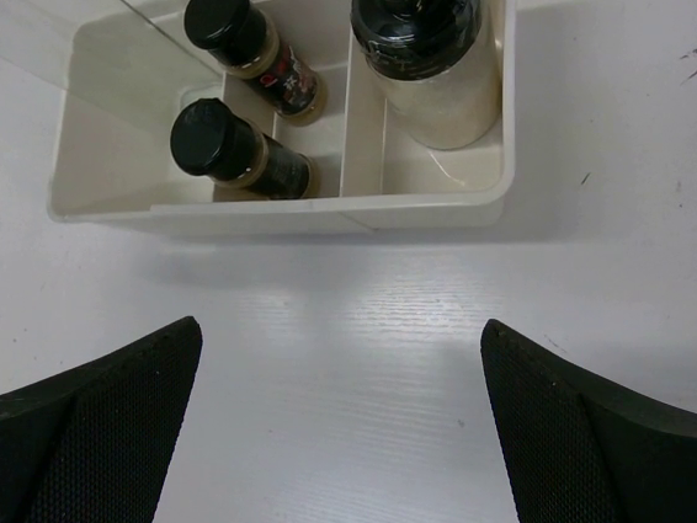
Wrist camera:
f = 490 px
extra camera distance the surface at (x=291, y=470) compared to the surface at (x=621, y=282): 0.063 meters
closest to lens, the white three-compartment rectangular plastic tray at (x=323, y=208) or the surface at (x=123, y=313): the white three-compartment rectangular plastic tray at (x=323, y=208)
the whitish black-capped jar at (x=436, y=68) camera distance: 0.219 meters
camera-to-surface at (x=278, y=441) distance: 0.332 meters
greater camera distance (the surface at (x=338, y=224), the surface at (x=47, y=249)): the surface at (x=47, y=249)
